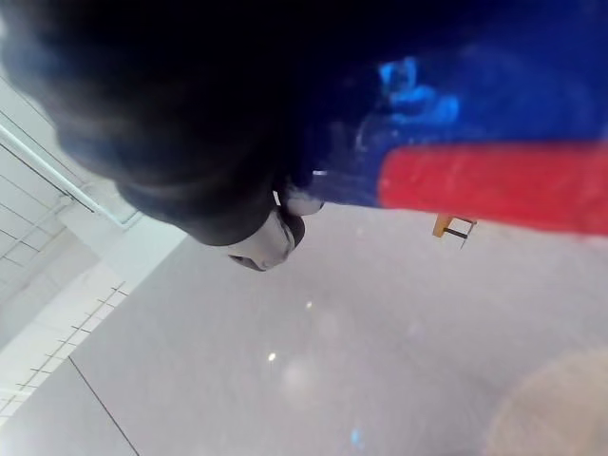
Check whether the distance from the camera to the point at (592, 393) is below 300 mm.
nope
How far off is the point at (297, 410) from whoever took this picture? Report lengths in millimetres. No need to be exact. Digits only.
756
From the camera, how far is the point at (466, 337)? Report lengths in millimetres. No need to be exact. Digits only.
745
What's the depth to the point at (561, 94)? Report lengths in millimetres. No need to be exact. Digits only.
40
If you measured from the camera, would the point at (154, 205) or the point at (368, 328) be closer?
point at (154, 205)
Give me the depth of the point at (186, 195). Report lengths in millimetres. No need to be exact. Digits only.
67
